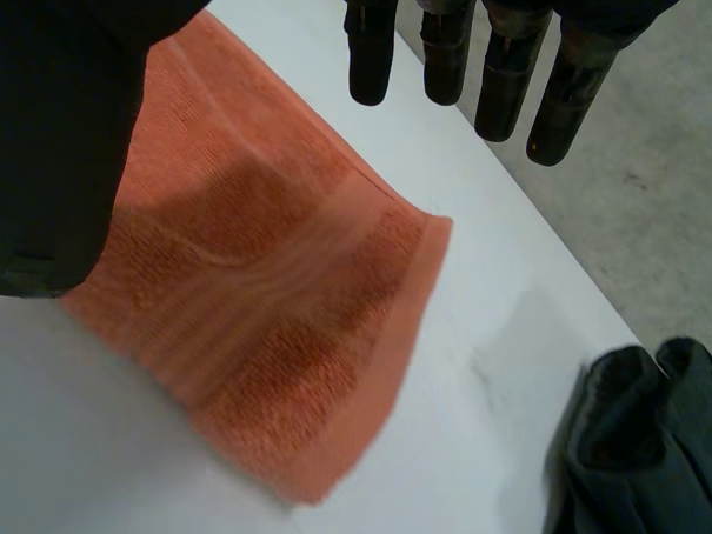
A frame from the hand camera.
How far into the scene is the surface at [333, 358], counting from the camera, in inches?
8.0 in
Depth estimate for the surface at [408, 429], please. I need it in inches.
8.5 in
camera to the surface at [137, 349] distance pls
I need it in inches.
5.9 in
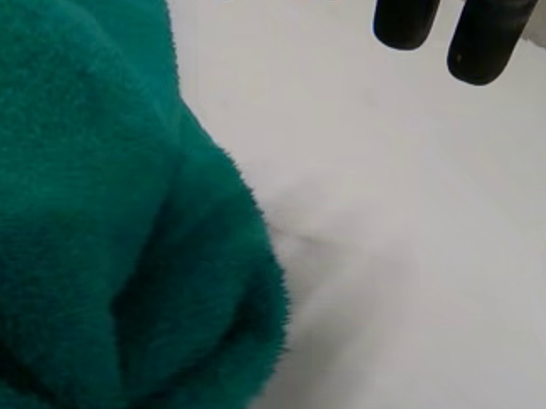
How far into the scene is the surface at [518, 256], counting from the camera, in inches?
13.4 in
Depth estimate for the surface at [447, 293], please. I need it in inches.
11.5 in
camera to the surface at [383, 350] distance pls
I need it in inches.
9.8 in
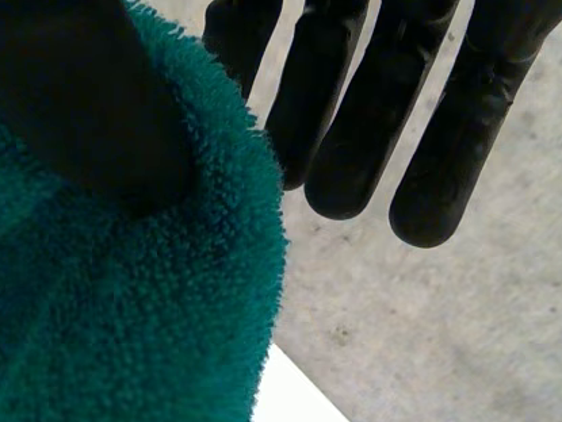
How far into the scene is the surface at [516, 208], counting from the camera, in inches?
23.3 in
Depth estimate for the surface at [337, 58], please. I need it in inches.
5.6 in
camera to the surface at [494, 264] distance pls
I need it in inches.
23.5 in
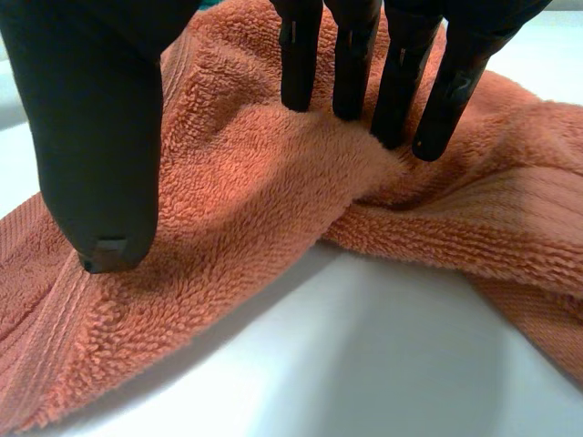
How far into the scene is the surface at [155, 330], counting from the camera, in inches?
6.2 in
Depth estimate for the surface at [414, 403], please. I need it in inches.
7.8 in
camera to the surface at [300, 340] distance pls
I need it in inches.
9.0 in
